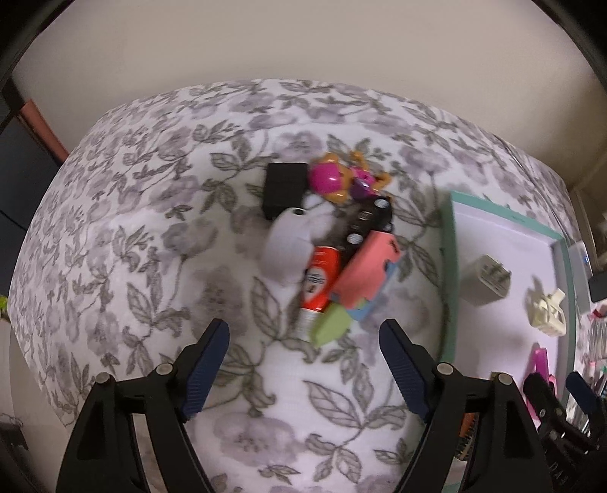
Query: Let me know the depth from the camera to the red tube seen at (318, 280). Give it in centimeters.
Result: Estimated at 18.2cm.
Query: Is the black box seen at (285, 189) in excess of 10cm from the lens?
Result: Yep
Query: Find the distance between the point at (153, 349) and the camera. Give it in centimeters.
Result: Looks like 18.4cm.
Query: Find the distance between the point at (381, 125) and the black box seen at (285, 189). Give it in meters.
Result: Somewhere around 0.187m.
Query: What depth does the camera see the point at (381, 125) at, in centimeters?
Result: Close to 27.2cm.
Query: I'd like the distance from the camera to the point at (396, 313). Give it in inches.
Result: 7.4in from the camera.
